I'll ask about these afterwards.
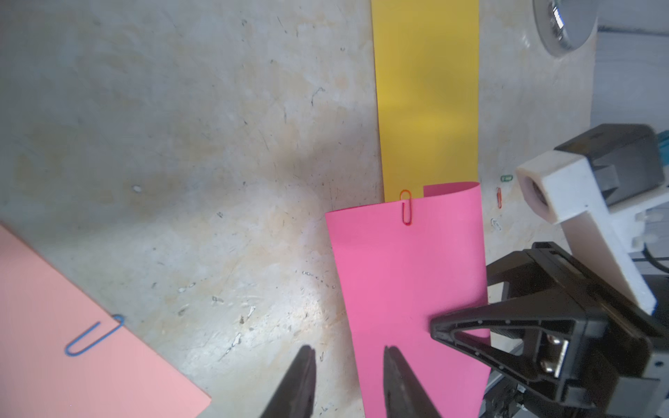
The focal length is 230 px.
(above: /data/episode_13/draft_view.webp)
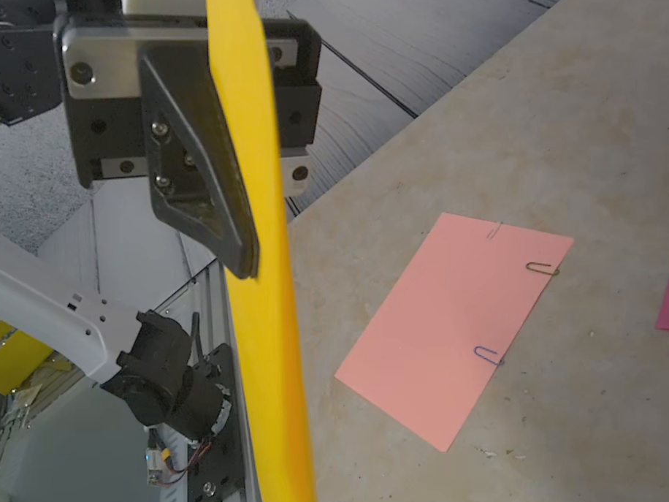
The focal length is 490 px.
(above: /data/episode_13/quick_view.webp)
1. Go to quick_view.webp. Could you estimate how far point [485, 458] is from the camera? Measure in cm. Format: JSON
{"result_cm": 36.7}
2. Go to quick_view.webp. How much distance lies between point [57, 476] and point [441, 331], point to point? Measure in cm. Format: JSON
{"result_cm": 58.1}
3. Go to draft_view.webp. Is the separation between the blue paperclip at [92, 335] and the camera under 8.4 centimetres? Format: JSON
{"result": false}
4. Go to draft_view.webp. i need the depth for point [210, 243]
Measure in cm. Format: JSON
{"result_cm": 15.6}
